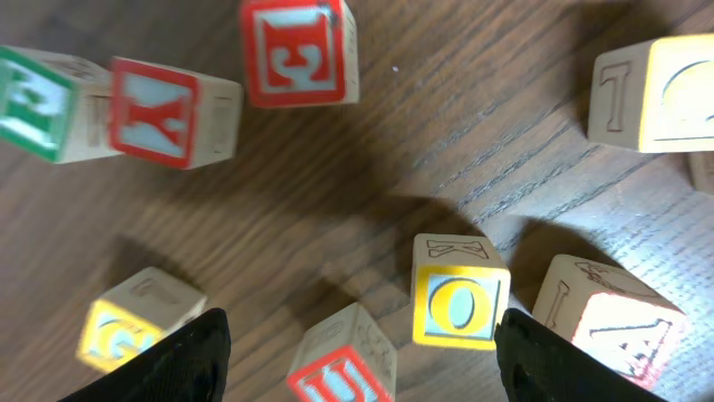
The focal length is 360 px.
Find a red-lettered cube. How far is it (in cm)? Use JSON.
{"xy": [176, 106], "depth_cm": 11.2}
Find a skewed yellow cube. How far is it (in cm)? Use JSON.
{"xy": [460, 273], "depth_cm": 11.5}
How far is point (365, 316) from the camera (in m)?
0.151
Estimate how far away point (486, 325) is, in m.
0.118
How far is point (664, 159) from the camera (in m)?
0.127
